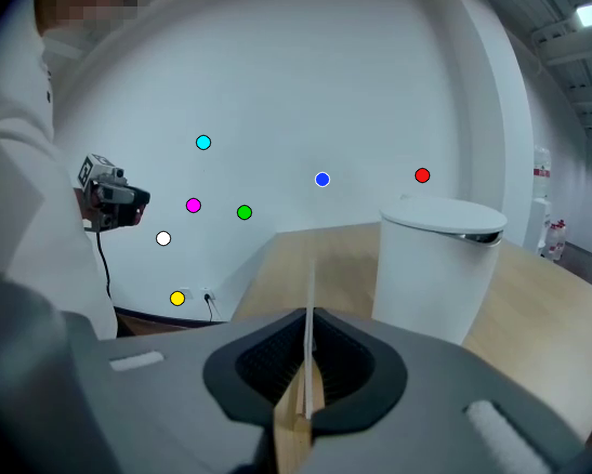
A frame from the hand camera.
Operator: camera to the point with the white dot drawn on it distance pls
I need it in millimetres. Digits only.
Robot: 995
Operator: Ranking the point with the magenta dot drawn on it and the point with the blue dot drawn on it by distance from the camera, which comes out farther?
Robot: point with the magenta dot drawn on it
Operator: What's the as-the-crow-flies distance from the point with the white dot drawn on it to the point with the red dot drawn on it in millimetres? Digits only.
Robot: 1669
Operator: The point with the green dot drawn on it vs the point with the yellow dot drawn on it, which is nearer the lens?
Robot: point with the green dot drawn on it
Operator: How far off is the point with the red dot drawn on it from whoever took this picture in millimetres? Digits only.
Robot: 686
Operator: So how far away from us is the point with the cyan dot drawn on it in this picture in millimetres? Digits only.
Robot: 756
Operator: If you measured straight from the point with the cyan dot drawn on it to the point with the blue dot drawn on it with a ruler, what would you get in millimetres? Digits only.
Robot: 673
